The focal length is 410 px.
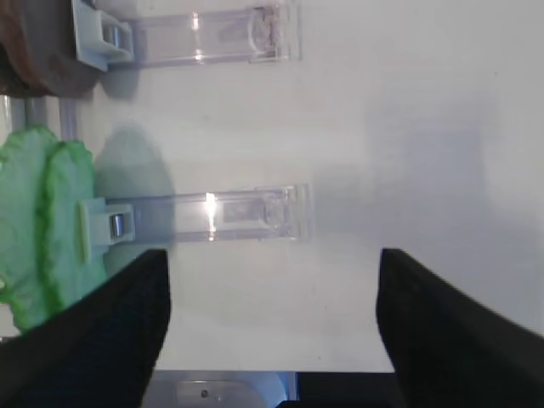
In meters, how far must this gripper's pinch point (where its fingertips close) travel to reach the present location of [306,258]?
0.176

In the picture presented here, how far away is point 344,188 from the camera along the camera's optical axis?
29.1 cm

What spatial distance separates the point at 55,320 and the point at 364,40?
10.28 inches

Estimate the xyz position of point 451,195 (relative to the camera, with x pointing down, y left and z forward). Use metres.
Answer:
(0.003, -0.121, 0.285)

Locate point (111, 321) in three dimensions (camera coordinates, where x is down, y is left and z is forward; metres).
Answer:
(0.026, 0.032, 0.083)

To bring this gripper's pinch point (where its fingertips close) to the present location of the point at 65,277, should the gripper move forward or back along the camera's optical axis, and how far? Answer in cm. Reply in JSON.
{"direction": "forward", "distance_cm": 10.0}

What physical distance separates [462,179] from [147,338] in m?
0.245

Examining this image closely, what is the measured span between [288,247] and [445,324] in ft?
0.715

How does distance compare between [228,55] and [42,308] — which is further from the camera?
[228,55]

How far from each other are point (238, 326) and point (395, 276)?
22.0 centimetres

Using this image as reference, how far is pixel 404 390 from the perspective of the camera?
4.08 inches

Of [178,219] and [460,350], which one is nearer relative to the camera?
[460,350]

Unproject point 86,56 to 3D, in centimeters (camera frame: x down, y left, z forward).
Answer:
(-8.4, 11.8, 26.3)

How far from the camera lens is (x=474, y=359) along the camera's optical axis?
69mm

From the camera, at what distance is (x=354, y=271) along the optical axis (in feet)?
0.963

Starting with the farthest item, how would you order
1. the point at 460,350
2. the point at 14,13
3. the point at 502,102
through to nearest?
the point at 502,102 → the point at 14,13 → the point at 460,350

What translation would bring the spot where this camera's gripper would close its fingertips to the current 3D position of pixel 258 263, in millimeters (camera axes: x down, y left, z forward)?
(27, 11, 177)

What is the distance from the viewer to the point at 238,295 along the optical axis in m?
0.302

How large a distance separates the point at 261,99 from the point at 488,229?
7.05 inches

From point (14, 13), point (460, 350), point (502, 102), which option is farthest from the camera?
point (502, 102)

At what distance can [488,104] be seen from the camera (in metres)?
0.279

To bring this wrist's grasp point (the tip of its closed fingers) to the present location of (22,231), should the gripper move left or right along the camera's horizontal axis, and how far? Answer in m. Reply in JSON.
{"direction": "left", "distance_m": 0.119}

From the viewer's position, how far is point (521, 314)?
0.286 metres

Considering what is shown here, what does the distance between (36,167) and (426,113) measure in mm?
239

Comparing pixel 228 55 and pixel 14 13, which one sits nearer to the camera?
pixel 14 13

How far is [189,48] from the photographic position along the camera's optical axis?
294 mm

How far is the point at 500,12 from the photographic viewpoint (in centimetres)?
27.6
